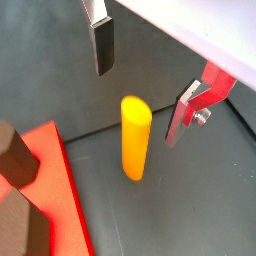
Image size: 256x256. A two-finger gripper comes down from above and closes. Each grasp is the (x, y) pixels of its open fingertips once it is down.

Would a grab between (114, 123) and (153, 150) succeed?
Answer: Yes

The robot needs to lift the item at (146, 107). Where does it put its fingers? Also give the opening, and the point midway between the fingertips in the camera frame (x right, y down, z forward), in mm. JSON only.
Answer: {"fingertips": [[115, 117], [155, 153]], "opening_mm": 58, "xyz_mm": [11, 4, 179]}

